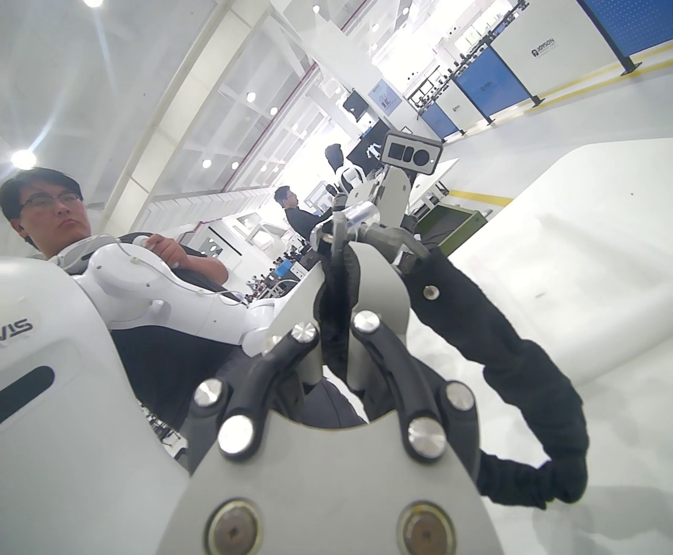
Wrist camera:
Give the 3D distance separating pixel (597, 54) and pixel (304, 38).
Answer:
13.9 ft.
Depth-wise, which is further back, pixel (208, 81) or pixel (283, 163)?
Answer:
Pixel (283, 163).
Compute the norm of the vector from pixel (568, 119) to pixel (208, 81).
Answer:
15.0 ft.
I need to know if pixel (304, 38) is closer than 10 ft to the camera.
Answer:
Nope.
